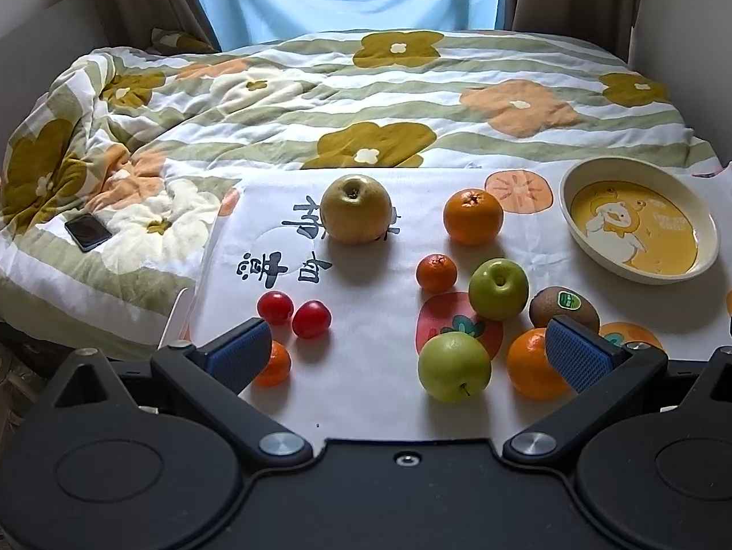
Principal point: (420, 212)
1. x, y, z in centimetres of the yellow apple relative to the camera (x right, y down, z forward)?
(-4.9, -1.3, 40.5)
2. Locate the phone in 3D relative to the camera. Output x, y, z in centimetres, where the axes are x right, y down, z forward.
(-67.3, 1.9, 71.5)
